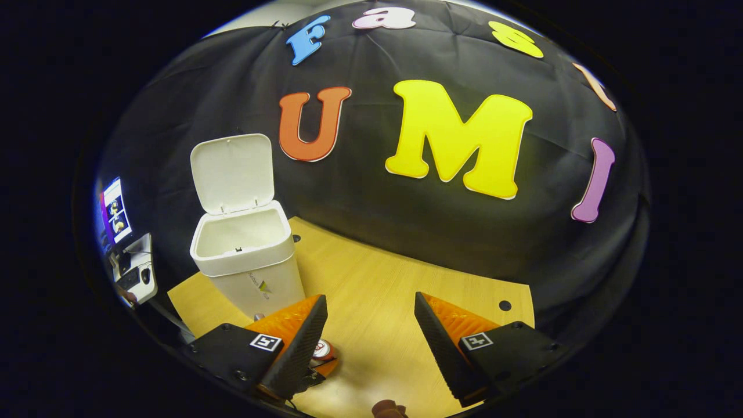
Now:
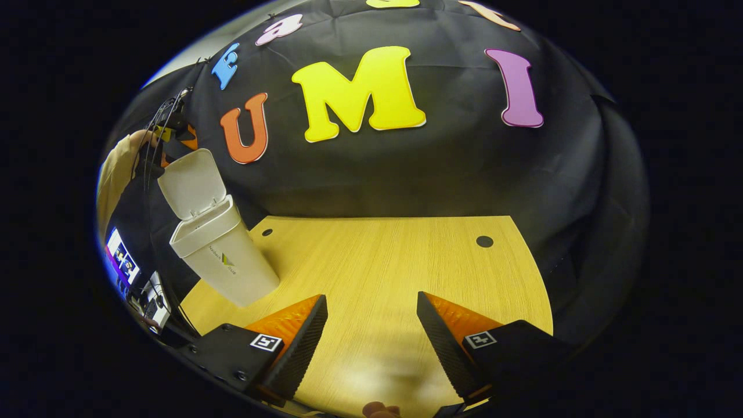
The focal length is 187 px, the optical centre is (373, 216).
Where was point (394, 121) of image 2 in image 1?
[488, 187]
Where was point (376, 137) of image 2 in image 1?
[462, 193]
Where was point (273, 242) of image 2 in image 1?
[302, 254]
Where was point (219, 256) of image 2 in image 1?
[257, 283]
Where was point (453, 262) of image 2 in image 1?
hidden
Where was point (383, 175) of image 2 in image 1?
[448, 228]
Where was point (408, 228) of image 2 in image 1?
[445, 280]
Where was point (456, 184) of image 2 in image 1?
[504, 254]
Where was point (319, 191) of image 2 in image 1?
[372, 220]
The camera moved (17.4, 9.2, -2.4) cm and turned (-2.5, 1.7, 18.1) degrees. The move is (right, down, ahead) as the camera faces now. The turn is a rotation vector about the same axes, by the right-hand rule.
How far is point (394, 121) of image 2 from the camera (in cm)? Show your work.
In image 1: (488, 187)
Lens distortion: too large to triangulate
Depth by eye ≈ 42.9 cm
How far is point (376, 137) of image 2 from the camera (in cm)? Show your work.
In image 1: (462, 193)
Lens distortion: too large to triangulate
Depth by eye ≈ 47.0 cm
